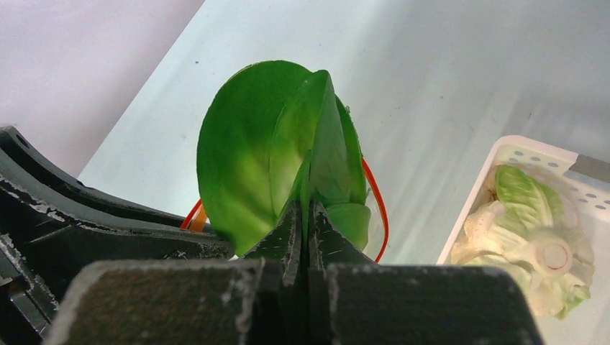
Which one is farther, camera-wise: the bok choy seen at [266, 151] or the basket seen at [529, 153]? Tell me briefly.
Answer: Looks like the basket.
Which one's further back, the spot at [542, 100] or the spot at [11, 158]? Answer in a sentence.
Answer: It's the spot at [542, 100].
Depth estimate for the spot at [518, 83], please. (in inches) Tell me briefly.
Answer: About 15.5 in.
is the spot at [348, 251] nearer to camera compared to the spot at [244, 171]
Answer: Yep
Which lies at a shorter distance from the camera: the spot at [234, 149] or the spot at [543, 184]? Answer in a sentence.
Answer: That would be the spot at [234, 149].
